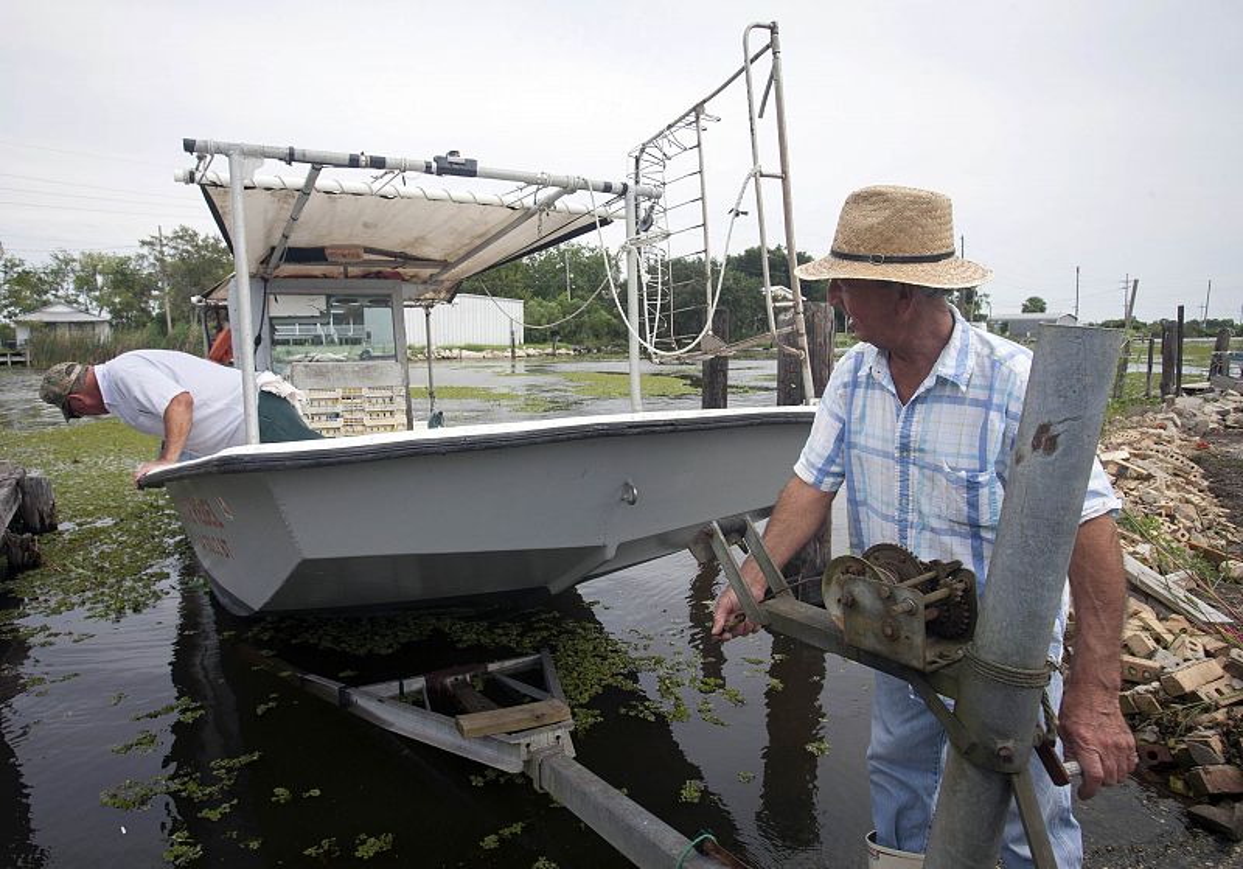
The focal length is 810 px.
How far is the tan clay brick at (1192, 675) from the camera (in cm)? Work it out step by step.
Opposite edges: (1163, 690), (1220, 663)
True size ~ 27.7 cm
Size in pixels = sqrt((1220 - 1163)**2 + (690 - 663)**2) = 63 px
Depth = focal length * true size / size in pixels = 810 * 27.7 / 63 = 356.1 cm
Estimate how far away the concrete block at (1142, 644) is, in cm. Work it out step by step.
Opposite edges: (1123, 646), (1157, 646)
True size ~ 16.6 cm
Size in pixels = 1157 - 1123 = 34 px
Depth = focal length * true size / size in pixels = 810 * 16.6 / 34 = 395.5 cm
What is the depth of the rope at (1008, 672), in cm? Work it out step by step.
Opposite edges: (963, 657), (1052, 674)
True size ~ 12.9 cm
Size in pixels = sqrt((1052 - 963)**2 + (674 - 657)**2) = 91 px
Depth = focal length * true size / size in pixels = 810 * 12.9 / 91 = 114.8 cm
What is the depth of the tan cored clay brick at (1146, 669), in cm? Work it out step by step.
Opposite edges: (1122, 660), (1165, 670)
True size ~ 20.5 cm
Size in pixels = sqrt((1165 - 1122)**2 + (670 - 660)**2) = 44 px
Depth = focal length * true size / size in pixels = 810 * 20.5 / 44 = 377.4 cm
